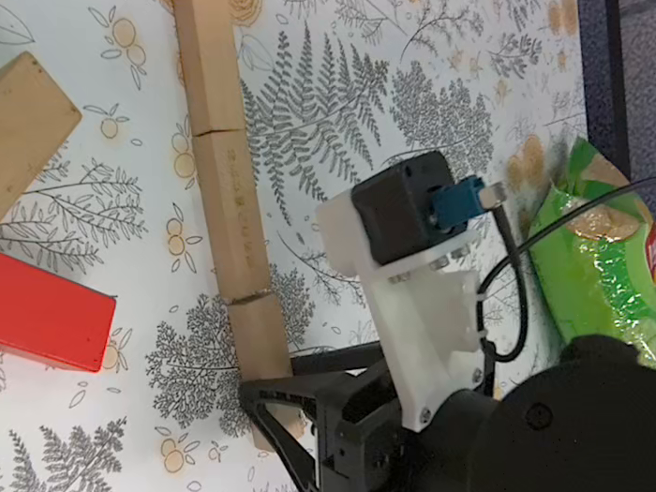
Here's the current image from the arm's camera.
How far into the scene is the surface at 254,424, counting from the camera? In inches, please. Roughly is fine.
Roughly 12 inches
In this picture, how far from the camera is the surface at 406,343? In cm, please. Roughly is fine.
Roughly 25 centimeters
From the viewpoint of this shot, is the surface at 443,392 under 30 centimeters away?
Yes
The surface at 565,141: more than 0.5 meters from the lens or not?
Yes
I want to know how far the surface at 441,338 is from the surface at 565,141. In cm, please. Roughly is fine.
Roughly 48 centimeters
